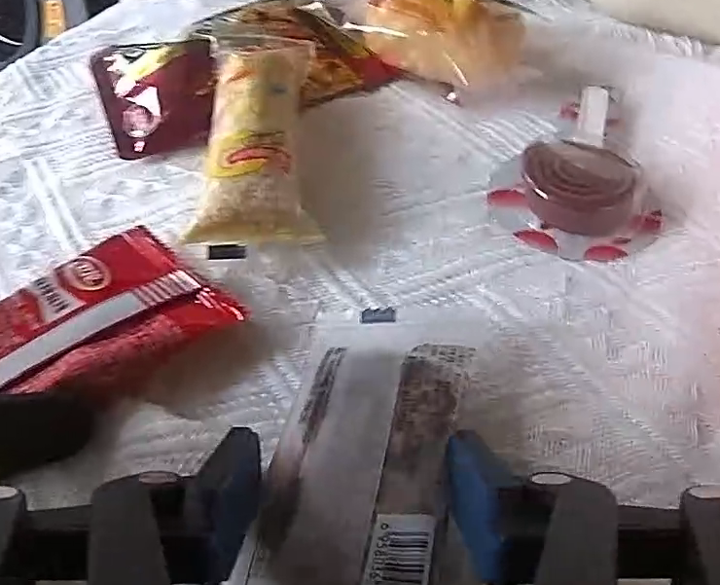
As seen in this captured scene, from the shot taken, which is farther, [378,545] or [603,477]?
[603,477]

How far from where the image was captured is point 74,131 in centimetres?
29.1

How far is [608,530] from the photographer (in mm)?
80

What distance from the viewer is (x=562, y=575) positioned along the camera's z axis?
72mm

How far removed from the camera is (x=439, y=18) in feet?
0.866

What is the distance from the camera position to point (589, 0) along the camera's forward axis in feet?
1.159

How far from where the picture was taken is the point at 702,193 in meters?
0.237

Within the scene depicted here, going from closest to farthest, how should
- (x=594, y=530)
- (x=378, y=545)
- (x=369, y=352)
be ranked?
(x=594, y=530)
(x=378, y=545)
(x=369, y=352)

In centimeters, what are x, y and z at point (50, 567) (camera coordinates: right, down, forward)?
(-4.0, 3.6, 8.3)

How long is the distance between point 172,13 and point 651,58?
0.250 metres

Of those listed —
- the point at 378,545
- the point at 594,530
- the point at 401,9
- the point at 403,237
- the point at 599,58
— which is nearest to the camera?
the point at 594,530

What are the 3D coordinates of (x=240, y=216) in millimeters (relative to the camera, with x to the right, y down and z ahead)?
(-36, -23, 215)

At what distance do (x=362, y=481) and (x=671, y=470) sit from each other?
82 millimetres

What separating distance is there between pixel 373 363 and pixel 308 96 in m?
0.159

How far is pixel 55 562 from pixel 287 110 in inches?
7.62

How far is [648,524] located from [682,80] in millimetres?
263

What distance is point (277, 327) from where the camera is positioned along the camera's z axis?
0.205 metres

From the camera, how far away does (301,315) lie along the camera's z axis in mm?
207

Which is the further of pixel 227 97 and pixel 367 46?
pixel 367 46

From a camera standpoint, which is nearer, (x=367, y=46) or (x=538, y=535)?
(x=538, y=535)

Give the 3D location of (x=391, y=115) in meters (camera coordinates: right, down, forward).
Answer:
(0.012, -0.069, 0.279)

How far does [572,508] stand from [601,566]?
0.014 m

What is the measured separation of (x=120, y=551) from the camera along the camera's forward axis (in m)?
0.075
